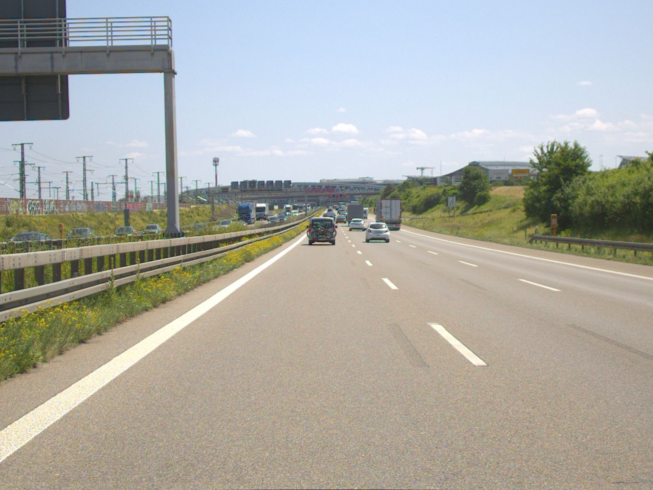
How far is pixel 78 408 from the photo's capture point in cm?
1162

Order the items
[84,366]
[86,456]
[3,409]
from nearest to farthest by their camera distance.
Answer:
1. [86,456]
2. [3,409]
3. [84,366]

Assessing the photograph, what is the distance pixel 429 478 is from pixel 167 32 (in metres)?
41.0

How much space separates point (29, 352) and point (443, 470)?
6271 millimetres

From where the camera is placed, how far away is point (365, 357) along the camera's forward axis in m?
16.2

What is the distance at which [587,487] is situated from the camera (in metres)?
8.19

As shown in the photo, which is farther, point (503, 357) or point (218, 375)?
point (503, 357)

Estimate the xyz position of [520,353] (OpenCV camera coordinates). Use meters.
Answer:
(2.35, 1.31, 16.89)

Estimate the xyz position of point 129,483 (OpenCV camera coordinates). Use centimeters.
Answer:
(-117, 141, 834)

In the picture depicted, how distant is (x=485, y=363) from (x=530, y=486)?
736cm

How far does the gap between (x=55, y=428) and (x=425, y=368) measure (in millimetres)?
5561

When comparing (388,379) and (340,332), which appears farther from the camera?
(340,332)

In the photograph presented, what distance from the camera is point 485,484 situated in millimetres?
8374

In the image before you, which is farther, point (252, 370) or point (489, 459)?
point (252, 370)

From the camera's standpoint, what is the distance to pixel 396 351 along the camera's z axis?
17.1 m

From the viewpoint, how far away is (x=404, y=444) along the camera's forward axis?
1000 cm

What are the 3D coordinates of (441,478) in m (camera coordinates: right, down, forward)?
(0.70, 1.41, 8.54)

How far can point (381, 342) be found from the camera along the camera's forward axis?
59.9 ft

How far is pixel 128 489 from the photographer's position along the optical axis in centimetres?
812

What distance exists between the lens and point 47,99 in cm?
4891

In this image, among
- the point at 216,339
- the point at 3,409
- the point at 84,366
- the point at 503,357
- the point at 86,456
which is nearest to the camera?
the point at 86,456

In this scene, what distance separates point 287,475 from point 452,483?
40.0 inches

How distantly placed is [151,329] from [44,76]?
30345 millimetres
